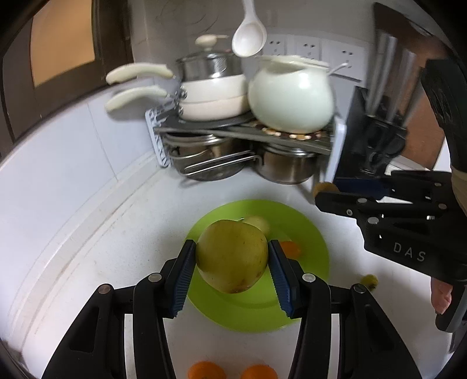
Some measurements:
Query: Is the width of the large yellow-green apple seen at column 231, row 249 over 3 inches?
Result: No
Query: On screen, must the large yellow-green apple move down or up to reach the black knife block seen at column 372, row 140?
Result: Up
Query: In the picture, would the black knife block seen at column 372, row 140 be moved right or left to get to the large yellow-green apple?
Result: Left
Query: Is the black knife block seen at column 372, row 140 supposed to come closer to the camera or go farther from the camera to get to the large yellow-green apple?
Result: Closer
